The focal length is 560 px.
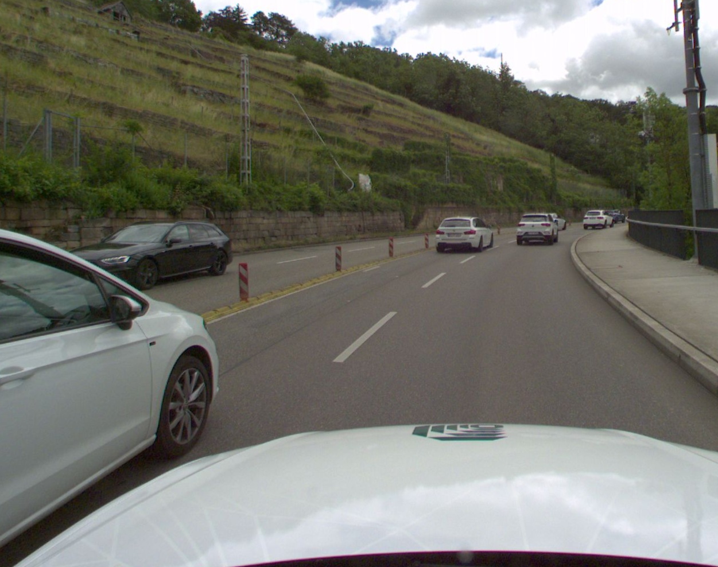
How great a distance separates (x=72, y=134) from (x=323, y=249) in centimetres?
1050

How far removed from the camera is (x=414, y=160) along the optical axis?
53.6 meters

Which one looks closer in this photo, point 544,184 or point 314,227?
point 314,227

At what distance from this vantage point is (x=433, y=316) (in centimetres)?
857

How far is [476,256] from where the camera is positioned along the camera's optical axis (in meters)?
19.7

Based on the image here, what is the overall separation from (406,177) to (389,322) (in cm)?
4032

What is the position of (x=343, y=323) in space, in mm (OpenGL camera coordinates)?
(-165, -553, -8370)

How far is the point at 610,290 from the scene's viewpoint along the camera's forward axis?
9410 millimetres

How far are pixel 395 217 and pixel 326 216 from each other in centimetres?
941

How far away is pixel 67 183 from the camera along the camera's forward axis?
16.9 meters

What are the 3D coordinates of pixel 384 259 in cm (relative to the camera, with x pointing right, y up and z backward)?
(94, 80, -1878)

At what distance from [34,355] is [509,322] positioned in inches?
251

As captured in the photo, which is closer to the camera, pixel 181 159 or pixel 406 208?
pixel 181 159

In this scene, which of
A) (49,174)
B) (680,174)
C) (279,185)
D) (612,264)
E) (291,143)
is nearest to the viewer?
(612,264)

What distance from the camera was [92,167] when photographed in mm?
18543

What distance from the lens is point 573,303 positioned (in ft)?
29.9

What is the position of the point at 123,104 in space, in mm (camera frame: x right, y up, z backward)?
(-11643, 9012, -29576)

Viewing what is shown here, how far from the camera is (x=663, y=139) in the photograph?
23.9 m

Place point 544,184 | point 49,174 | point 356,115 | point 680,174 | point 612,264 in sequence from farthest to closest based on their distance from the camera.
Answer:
point 544,184, point 356,115, point 680,174, point 49,174, point 612,264

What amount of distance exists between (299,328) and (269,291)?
4.14 metres

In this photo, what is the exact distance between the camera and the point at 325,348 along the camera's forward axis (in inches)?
272

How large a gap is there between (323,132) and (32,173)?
33497mm
